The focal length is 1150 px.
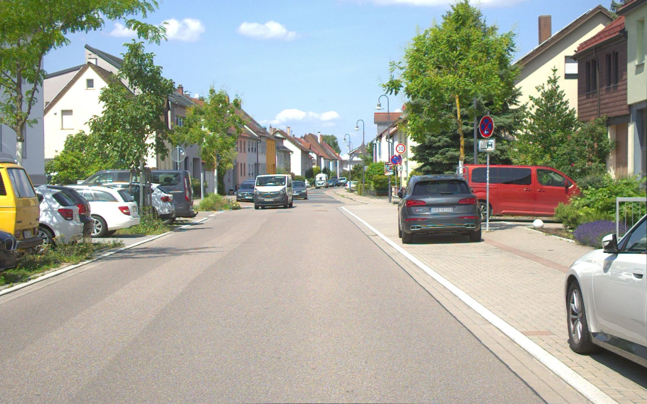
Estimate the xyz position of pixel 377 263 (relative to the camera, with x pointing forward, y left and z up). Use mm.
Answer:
(21605, -1051, -1213)

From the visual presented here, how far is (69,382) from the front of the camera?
877 cm

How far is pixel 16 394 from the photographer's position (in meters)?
8.44

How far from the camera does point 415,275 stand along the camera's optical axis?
18752 mm

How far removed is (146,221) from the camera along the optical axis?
3242 centimetres

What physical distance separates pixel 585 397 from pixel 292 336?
3788mm

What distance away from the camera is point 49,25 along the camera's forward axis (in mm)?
21135

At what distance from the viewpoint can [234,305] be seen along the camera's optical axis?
14156 mm

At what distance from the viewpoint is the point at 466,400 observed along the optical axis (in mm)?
8085

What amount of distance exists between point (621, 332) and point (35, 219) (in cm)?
1319

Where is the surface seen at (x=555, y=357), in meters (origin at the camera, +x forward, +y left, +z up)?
(10.05, -2.04, -1.38)

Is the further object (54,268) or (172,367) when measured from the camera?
(54,268)

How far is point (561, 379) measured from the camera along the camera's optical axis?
902cm

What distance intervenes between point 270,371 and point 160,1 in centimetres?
1390

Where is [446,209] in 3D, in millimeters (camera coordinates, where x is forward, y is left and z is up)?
(26854, -2909, -259)

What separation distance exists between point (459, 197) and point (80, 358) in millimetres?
17572

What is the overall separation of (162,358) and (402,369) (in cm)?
216

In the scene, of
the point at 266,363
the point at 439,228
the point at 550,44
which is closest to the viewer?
the point at 266,363

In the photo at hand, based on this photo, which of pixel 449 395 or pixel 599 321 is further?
pixel 599 321

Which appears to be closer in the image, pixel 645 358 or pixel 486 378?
pixel 645 358

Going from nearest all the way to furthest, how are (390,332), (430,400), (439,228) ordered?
1. (430,400)
2. (390,332)
3. (439,228)

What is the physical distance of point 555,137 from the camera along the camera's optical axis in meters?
44.0

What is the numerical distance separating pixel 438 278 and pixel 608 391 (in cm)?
978
